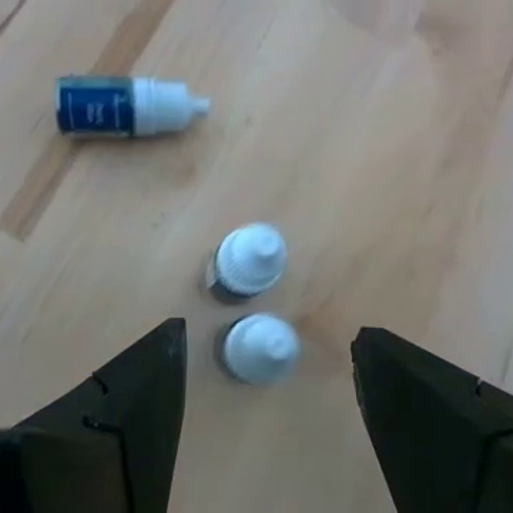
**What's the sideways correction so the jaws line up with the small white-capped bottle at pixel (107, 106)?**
My estimate is 1.9 inches left.

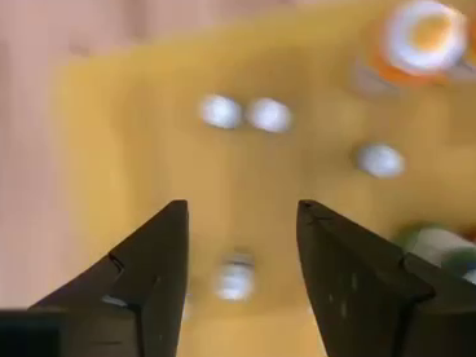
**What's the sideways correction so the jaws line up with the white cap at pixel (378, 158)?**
My estimate is 3.1 inches right.

